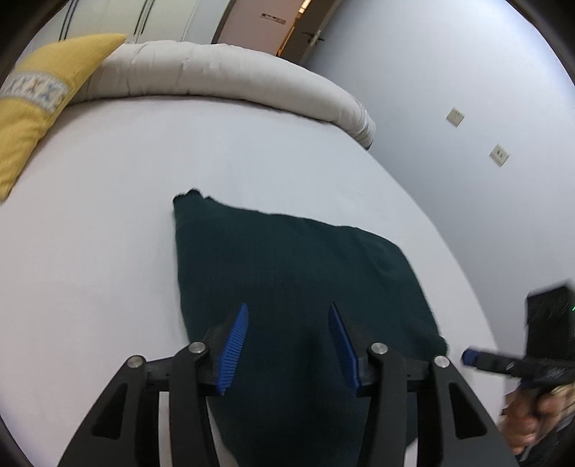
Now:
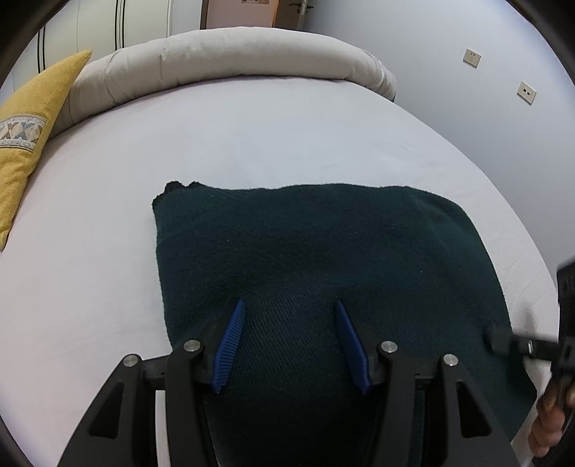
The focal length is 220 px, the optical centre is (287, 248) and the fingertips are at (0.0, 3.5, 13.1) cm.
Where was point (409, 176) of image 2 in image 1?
[360, 220]
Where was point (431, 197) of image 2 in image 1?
[374, 238]
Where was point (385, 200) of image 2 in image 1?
[339, 237]
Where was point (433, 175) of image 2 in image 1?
[377, 218]
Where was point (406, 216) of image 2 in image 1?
[356, 251]
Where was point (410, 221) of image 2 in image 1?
[359, 255]
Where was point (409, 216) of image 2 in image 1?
[358, 252]
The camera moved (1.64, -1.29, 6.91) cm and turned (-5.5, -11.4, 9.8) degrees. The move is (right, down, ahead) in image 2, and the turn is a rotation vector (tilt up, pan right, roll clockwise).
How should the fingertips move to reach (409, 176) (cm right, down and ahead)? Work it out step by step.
Same point in image 1: (360, 220)
Lens distortion: too large to triangulate
Estimated depth ≈ 22.4 cm
Right of the camera ≈ 14.6 cm
Down from the camera ≈ -8.5 cm
Offset = (right, down, depth) − fingertips = (14.6, -8.5, 22.4) − (0.0, 3.5, 13.1) = (14.6, -12.0, 9.3) cm
Would the fingertips close on that exact spot? no
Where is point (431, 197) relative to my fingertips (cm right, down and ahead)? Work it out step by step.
Same point in image 1: (374, 238)
Lens distortion: too large to triangulate
Estimated depth ≈ 17.8 cm
Right of the camera ≈ 14.2 cm
Down from the camera ≈ -5.0 cm
Offset = (right, down, depth) − fingertips = (14.2, -5.0, 17.8) − (0.0, 3.5, 13.1) = (14.2, -8.5, 4.7) cm
Would the fingertips close on that exact spot? no
